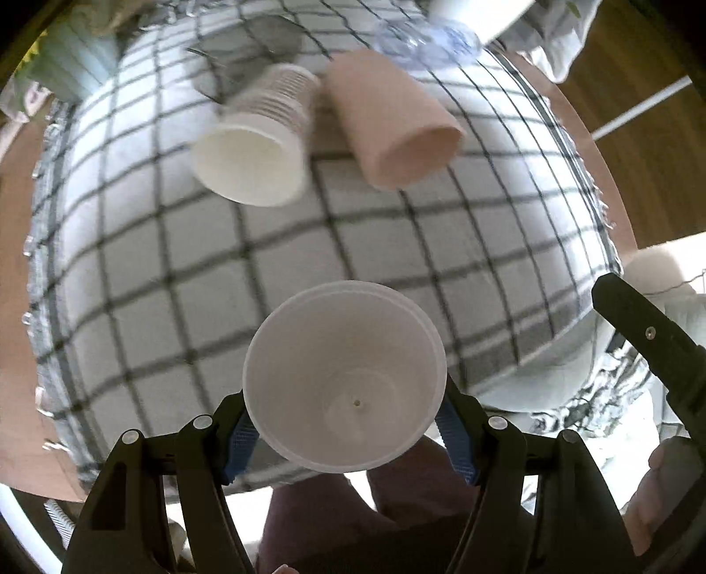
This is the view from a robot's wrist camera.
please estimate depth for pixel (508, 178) 21.8 centimetres
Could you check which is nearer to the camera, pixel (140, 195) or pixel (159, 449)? pixel (159, 449)
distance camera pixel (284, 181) 14.5 centimetres
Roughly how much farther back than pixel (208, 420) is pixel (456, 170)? 13.3 centimetres
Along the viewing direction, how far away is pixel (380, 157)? 13.8 centimetres
